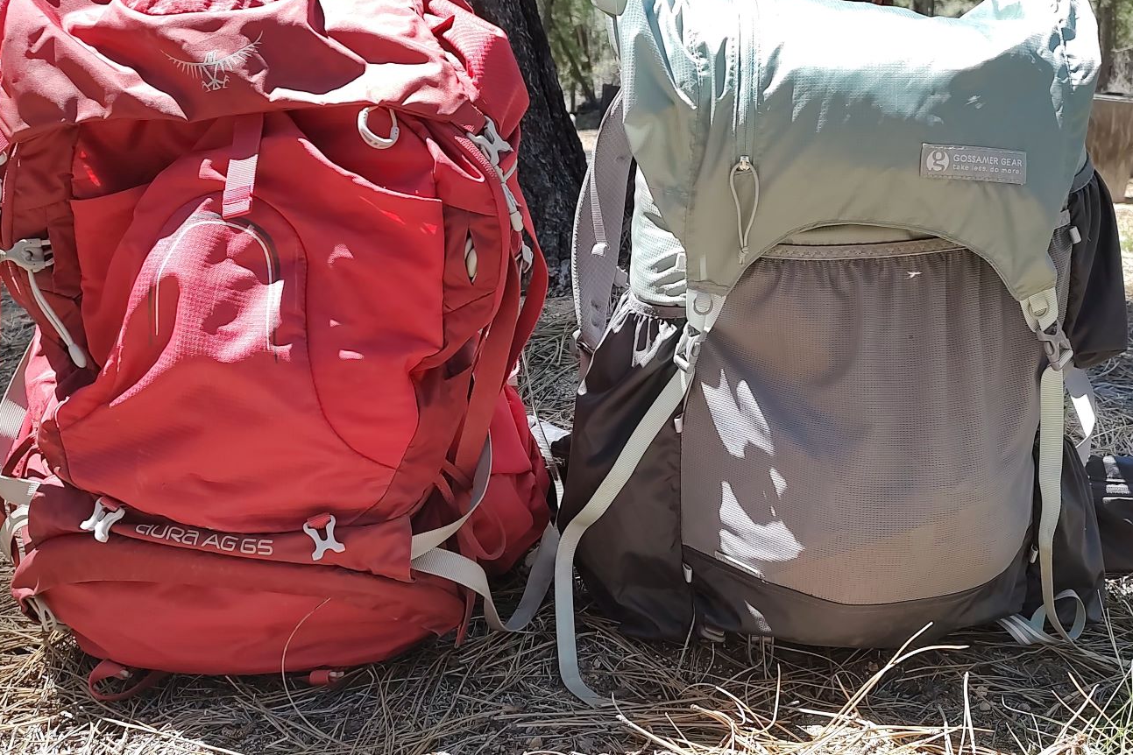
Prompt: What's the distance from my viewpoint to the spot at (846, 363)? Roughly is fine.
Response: Roughly 125 cm from the viewpoint.

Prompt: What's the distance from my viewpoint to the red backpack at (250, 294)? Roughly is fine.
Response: Roughly 118 cm from the viewpoint.

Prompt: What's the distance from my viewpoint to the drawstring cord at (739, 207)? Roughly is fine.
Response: Roughly 121 cm from the viewpoint.

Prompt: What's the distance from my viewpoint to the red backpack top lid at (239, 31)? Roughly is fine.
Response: Roughly 121 cm from the viewpoint.

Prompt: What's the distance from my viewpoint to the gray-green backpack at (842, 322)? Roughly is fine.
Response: Roughly 125 cm from the viewpoint.

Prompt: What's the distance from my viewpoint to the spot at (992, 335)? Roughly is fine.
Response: Roughly 127 cm from the viewpoint.

